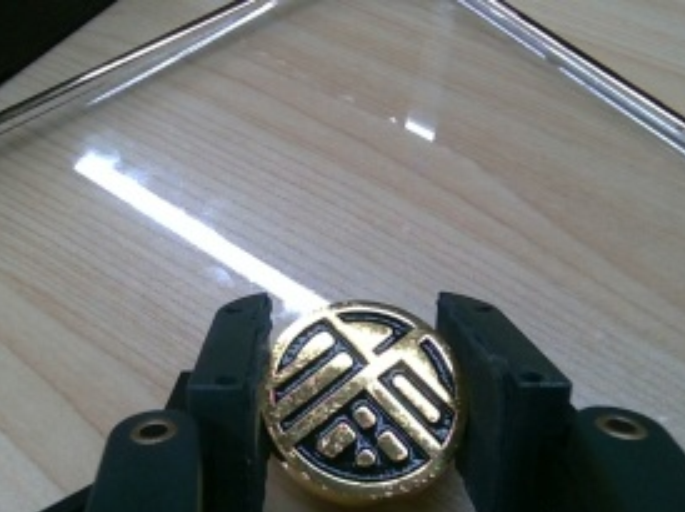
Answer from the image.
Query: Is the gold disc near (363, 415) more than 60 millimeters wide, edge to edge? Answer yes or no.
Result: No
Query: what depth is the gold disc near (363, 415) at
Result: Maybe 3 inches.
